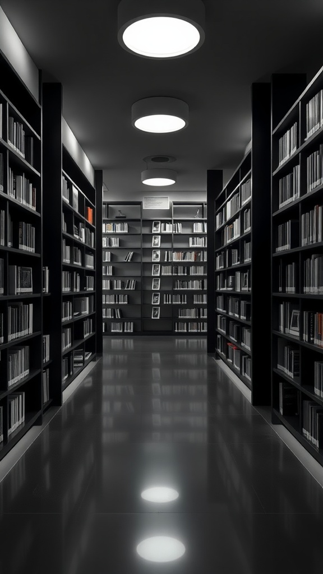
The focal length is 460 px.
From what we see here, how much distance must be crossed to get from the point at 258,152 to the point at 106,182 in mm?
5751

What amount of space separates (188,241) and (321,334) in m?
9.43

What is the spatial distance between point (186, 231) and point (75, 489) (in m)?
10.1

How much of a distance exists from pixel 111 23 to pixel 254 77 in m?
1.74

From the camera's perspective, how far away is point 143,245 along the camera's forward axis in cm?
1232

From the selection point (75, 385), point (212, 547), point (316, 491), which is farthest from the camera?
point (75, 385)

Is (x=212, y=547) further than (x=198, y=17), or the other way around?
(x=198, y=17)

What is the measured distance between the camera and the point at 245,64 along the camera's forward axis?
451cm

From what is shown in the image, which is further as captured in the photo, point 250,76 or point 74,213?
point 74,213

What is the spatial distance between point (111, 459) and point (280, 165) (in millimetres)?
2845

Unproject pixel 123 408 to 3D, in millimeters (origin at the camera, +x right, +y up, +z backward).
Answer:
(-391, -1261, -4723)

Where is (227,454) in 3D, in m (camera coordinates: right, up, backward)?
(0.49, -1.25, -3.40)

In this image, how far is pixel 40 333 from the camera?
13.3 feet

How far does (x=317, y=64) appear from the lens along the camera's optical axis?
4430 millimetres

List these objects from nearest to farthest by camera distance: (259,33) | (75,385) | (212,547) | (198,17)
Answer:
(212,547)
(198,17)
(259,33)
(75,385)

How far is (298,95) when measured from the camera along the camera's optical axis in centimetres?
455

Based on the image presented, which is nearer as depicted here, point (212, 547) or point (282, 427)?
point (212, 547)

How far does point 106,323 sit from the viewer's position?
1199 centimetres

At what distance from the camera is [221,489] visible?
9.22ft

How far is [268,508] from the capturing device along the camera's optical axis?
2557 mm

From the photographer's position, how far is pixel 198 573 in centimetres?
196

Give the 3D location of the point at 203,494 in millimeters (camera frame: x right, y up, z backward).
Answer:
(249, -1240, -2727)

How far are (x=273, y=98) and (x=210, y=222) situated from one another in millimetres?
4309
